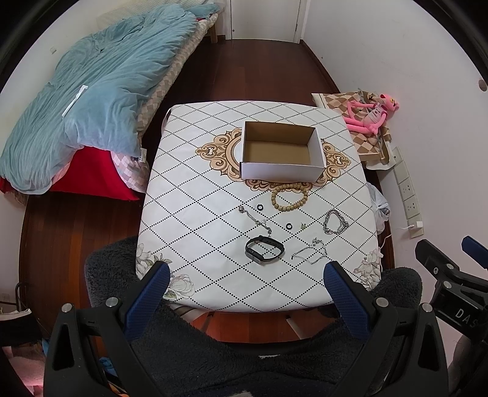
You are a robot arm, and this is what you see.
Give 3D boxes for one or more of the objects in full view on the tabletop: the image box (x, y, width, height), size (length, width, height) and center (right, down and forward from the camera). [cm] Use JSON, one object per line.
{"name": "black fitness tracker", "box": [245, 235, 40, 29], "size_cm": [7.1, 5.4, 3.0], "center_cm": [4.0, 10.0, 35.2]}
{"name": "white cardboard box", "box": [239, 121, 87, 62], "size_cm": [18.5, 14.0, 6.9], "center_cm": [8.8, -10.9, 41.9]}

